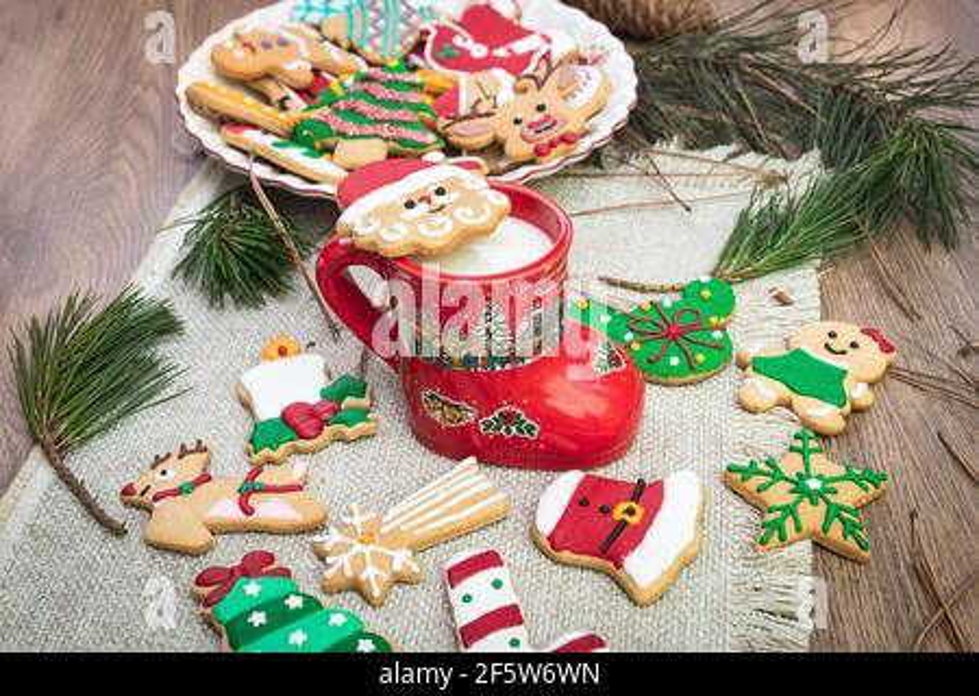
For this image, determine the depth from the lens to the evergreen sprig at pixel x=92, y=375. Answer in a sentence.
In camera coordinates, the evergreen sprig at pixel x=92, y=375 has a depth of 77.2 cm.
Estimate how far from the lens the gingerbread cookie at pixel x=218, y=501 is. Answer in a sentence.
The picture puts the gingerbread cookie at pixel x=218, y=501 at a depth of 70.9 cm.
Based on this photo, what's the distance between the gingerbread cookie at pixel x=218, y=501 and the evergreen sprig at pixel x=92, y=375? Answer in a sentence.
The estimated distance from the evergreen sprig at pixel x=92, y=375 to the gingerbread cookie at pixel x=218, y=501 is 10.6 cm.
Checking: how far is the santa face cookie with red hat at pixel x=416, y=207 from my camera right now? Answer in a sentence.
The santa face cookie with red hat at pixel x=416, y=207 appears at a camera distance of 69.5 cm.
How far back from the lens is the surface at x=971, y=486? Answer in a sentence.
The camera is separated from the surface at x=971, y=486 by 71.9 cm.
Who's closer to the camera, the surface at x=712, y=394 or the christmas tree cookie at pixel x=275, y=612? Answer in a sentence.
For the surface at x=712, y=394 versus the christmas tree cookie at pixel x=275, y=612, closer to the camera is the christmas tree cookie at pixel x=275, y=612.
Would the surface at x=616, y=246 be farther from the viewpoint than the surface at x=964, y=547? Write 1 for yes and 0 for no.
1
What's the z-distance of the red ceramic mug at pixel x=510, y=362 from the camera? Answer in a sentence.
The distance from the camera to the red ceramic mug at pixel x=510, y=362 comes out to 70.7 cm.
